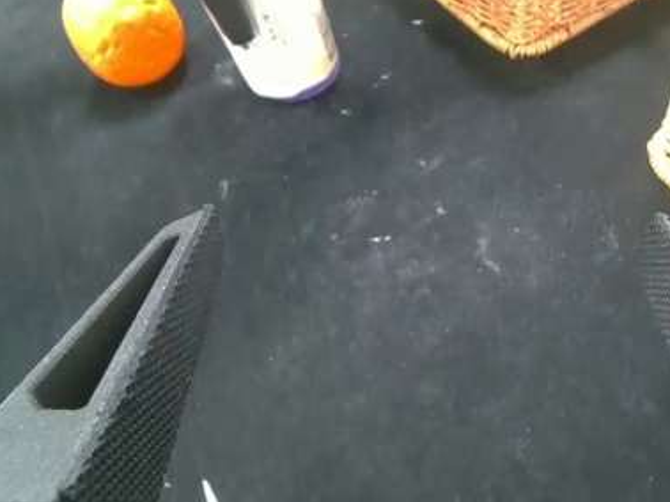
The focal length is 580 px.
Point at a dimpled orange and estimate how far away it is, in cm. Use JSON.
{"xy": [121, 20], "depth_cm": 35.8}
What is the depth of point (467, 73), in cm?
36.0
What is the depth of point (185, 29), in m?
0.437
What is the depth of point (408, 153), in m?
0.334
